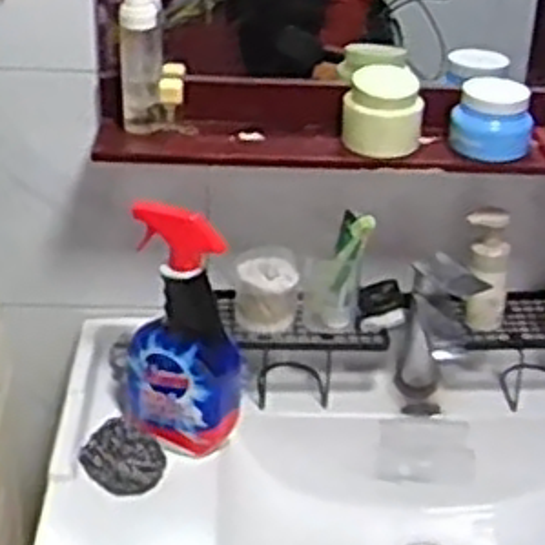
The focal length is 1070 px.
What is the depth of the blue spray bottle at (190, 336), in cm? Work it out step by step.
Opposite edges: (192, 211), (177, 450)
Physical span ≈ 24.8 cm
Span in the image = √((192 − 177)² + (450 − 211)²) = 239 px
Distance from the camera = focal length × physical span / span in the image = 1070 × 24.8 / 239 = 111.0 cm
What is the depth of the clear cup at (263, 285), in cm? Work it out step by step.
Opposite edges: (267, 246), (267, 334)
Physical span ≈ 9.9 cm
Span in the image = 334 − 246 = 88 px
Distance from the camera = focal length × physical span / span in the image = 1070 × 9.9 / 88 = 120.4 cm
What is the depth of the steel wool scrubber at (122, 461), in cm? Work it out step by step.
Opposite edges: (93, 432), (156, 485)
Physical span ≈ 8.4 cm
Span in the image = √((156 − 93)² + (485 − 432)²) = 82 px
Distance from the camera = focal length × physical span / span in the image = 1070 × 8.4 / 82 = 109.6 cm
